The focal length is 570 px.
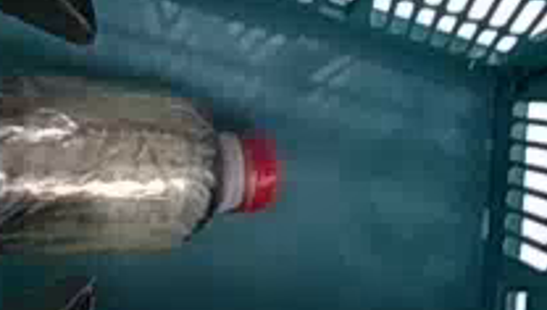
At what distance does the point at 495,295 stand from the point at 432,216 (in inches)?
2.26

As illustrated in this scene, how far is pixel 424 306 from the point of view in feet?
1.054

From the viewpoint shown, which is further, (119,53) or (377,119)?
(377,119)

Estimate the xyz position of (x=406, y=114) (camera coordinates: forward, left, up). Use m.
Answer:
(0.341, -0.081, 0.025)

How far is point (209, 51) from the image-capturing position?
1.038 feet

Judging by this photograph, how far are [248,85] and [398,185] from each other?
0.104m

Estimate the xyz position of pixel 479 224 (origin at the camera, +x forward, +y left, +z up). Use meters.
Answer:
(0.340, -0.126, -0.043)

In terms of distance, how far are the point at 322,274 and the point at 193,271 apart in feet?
0.229

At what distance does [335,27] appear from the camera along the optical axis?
1.091 ft

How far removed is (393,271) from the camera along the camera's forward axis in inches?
12.63

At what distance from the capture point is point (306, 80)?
1.078 ft

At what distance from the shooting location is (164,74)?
307mm

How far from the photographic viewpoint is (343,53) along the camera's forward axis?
0.338m

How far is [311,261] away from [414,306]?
6.6 cm

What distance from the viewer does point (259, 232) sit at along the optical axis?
0.305m

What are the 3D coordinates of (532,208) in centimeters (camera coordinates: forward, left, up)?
(31.3, -14.7, -3.1)

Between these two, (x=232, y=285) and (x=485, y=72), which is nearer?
(x=232, y=285)

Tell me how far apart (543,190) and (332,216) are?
117mm

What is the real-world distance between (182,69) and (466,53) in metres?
0.167

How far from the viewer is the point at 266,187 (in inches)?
10.78
